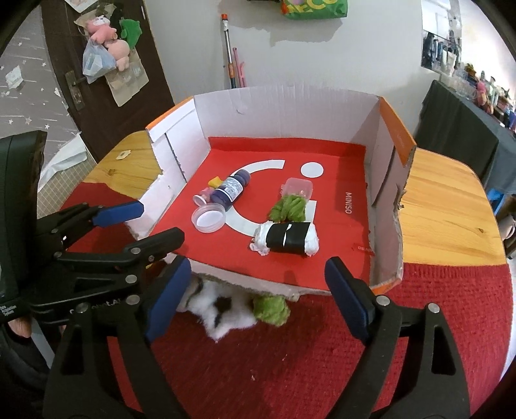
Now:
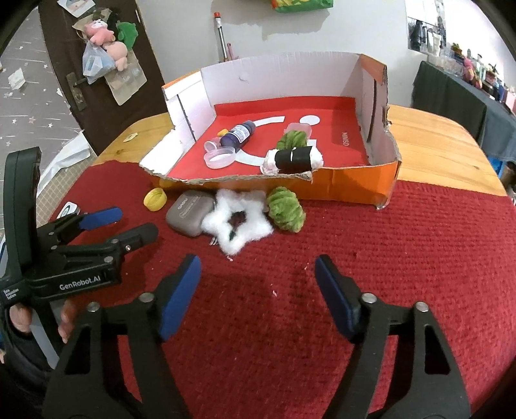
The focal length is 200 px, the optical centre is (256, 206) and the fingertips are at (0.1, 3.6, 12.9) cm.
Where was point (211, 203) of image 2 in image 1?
[197, 284]
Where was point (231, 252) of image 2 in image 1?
[216, 337]
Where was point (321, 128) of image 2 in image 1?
[324, 183]
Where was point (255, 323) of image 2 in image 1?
[235, 397]
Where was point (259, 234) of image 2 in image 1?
[243, 324]
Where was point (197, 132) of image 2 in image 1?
[188, 171]
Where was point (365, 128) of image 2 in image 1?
[372, 191]
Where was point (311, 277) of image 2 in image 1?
[287, 367]
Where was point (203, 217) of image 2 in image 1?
[189, 299]
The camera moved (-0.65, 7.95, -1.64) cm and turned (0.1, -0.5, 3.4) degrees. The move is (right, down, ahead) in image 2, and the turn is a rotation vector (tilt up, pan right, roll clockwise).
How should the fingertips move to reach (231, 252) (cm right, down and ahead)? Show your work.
Match in image 1: (216, 337)
Lens distortion: too large to triangulate
Depth by eye ≈ 16.1 cm
Right of the camera = (x − centre x) × depth ÷ focal length = (231 − 256) × 16.1 ÷ 200 = -2.0 cm
Down from the camera = (y − centre y) × depth ÷ focal length = (252 − 206) × 16.1 ÷ 200 = 3.7 cm
From the fingertips = (right, down, depth) − fingertips = (-2.0, 3.7, 16.1) − (0.1, 3.6, 12.9) = (-2.1, 0.1, 3.2) cm
If I closed now, would that point be between the fingertips? no
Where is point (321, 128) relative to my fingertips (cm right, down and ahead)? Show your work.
Match in image 1: (324, 183)
Lens distortion: too large to triangulate
Depth by eye ≈ 26.6 cm
Right of the camera ≈ 9.6 cm
Down from the camera ≈ -11.5 cm
From the fingertips = (right, down, depth) − fingertips = (9.6, -11.5, 26.6) − (0.1, 3.6, 12.9) = (9.5, -15.1, 13.7) cm
If I closed now, would that point be between the fingertips? no
